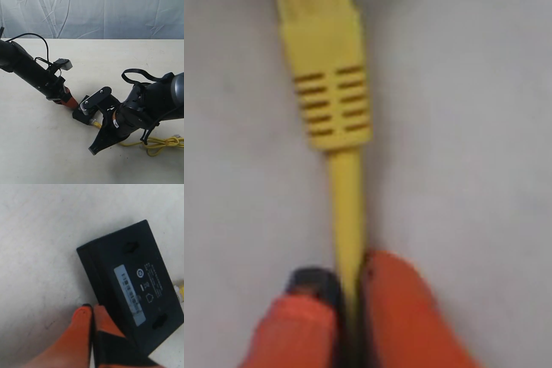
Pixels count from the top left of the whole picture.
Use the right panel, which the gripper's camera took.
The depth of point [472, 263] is 138 mm.
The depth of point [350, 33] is 111 mm.
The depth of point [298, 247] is 130 mm.
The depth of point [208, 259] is 129 mm.
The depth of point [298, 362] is 91 mm.
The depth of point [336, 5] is 110 mm.
